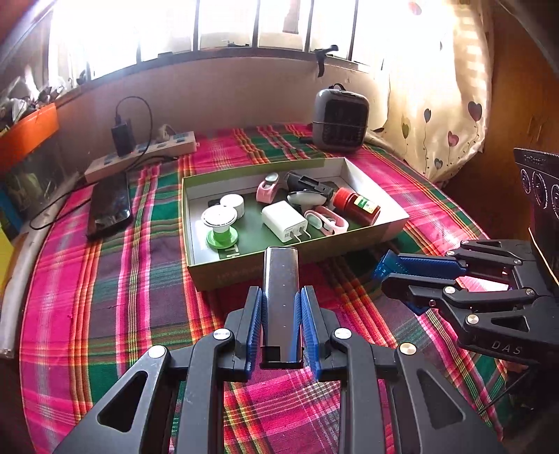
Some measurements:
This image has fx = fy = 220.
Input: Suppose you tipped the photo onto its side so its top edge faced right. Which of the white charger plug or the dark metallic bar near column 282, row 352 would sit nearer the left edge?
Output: The dark metallic bar
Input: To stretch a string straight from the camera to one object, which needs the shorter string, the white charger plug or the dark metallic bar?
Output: The dark metallic bar
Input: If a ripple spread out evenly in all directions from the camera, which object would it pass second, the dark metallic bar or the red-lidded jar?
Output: The red-lidded jar
